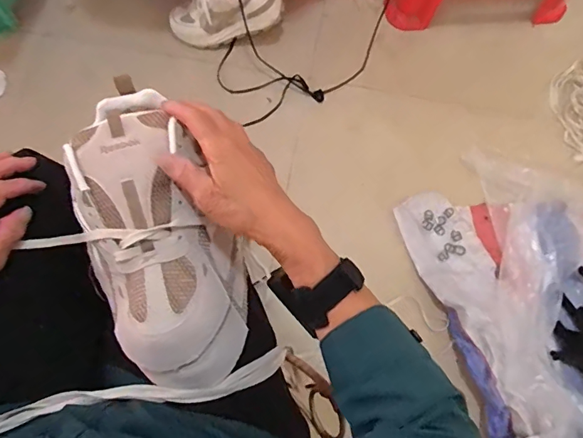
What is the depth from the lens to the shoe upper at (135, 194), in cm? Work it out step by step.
Opposite edges: (112, 97), (211, 385)
Physical size across the line of sight ≈ 27.1 cm
Apparent size = √((211 - 112)² + (385 - 97)²) = 305 px
Focal length ≈ 450 px
Distance from the camera = focal length · physical size / apparent size = 450 · 27.1 / 305 = 40.0 cm
